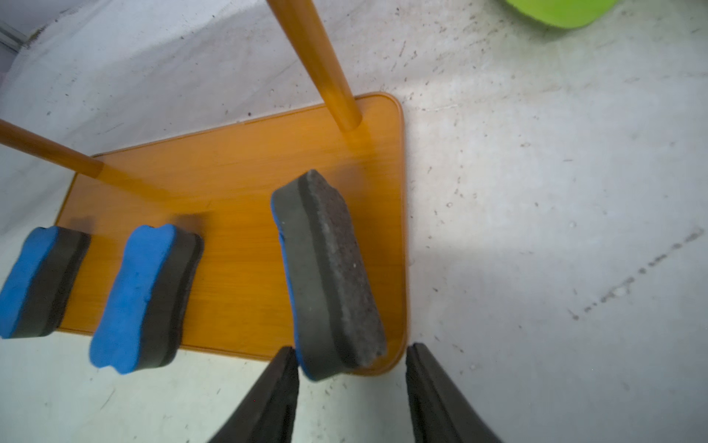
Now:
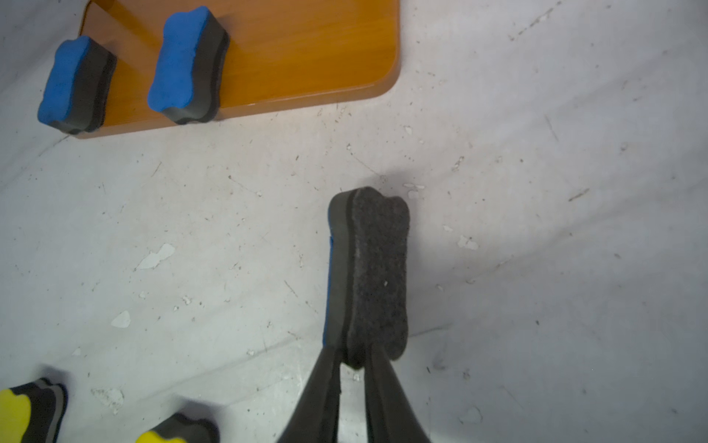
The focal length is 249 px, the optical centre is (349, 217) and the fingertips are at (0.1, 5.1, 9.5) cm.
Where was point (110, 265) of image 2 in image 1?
out of view
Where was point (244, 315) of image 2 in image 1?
out of view
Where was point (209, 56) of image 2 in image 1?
[171, 287]
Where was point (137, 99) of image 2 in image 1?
[98, 303]
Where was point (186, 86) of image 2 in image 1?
[131, 347]
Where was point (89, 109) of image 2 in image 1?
[44, 314]
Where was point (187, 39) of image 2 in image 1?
[145, 272]
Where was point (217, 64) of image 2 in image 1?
[183, 286]
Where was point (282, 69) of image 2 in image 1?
[257, 309]
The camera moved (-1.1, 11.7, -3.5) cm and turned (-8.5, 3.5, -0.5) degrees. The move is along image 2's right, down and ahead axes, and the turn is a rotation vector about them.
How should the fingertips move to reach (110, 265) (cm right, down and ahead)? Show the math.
Match in image 1: out of view, so can't triangulate
Estimated depth ≈ 19.2 cm
Right of the camera ≈ -18.5 cm
Down from the camera ≈ 3.5 cm
Offset = (right, down, depth) - fingertips = (-18.5, 3.5, 19.2) - (0.1, 5.1, 9.5) = (-18.6, -1.6, 9.7) cm
Between the fingers? no
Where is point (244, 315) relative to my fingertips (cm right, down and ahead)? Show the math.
Match in image 1: out of view, so can't triangulate
Estimated depth ≈ 15.3 cm
Right of the camera ≈ -6.5 cm
Down from the camera ≈ 5.6 cm
Offset = (right, down, depth) - fingertips = (-6.5, 5.6, 15.3) - (0.1, 5.1, 9.5) = (-6.6, 0.5, 5.8) cm
Between the fingers? no
